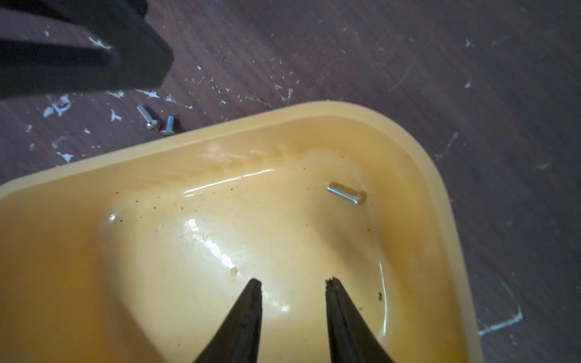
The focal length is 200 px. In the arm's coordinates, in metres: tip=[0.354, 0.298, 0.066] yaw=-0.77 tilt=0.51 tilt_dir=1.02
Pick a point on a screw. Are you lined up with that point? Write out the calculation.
Screw: at (152, 122)
Spot straight below the gripper: (300, 256)
Offset right in the picture ~ -0.116 m
Offset up in the picture ~ 0.092 m
Picture right, in the arm's axes = (cos(yaw), sin(yaw)) = (cos(-0.77), sin(-0.77)) = (0.718, -0.696)
Picture up, in the arm's axes = (-sin(yaw), cos(yaw)) = (0.696, 0.718)
Move = offset right * picture right + offset up * picture up = -0.116 * (0.718, -0.696) + 0.092 * (0.696, 0.718) = (-0.019, 0.147) m
New position = tip + move = (0.354, 0.298) + (-0.019, 0.147) = (0.335, 0.445) m
Length of the move = sqrt((-0.019)**2 + 0.147**2) = 0.148 m
Lined up (within 0.02 m)? 0.148 >= 0.02, so no
